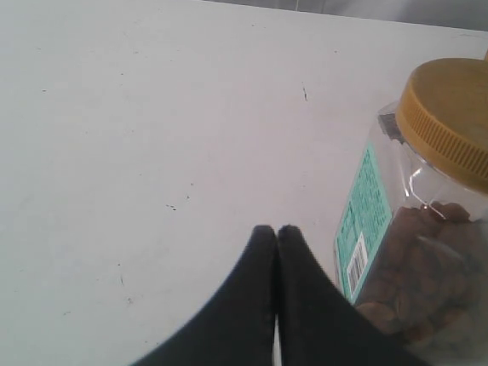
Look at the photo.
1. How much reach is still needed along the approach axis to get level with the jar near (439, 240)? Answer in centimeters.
The jar near (439, 240) is 6.0 cm ahead.
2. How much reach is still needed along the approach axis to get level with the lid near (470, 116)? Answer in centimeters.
The lid near (470, 116) is 7.3 cm ahead.
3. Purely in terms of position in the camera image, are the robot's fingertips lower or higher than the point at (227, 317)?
In the camera image, the robot's fingertips appear higher than the point at (227, 317).
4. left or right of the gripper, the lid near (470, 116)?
Right, no doubt.
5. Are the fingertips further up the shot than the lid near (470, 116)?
No.
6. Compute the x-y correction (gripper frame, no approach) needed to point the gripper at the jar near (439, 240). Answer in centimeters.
Go 7.3 cm to the right and 3.4 cm down.
